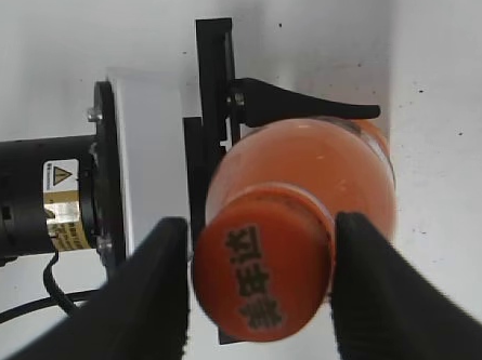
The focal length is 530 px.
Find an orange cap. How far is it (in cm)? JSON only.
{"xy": [262, 254], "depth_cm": 10.5}
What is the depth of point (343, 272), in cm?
10.5
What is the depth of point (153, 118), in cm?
17.4
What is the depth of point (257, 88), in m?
0.25
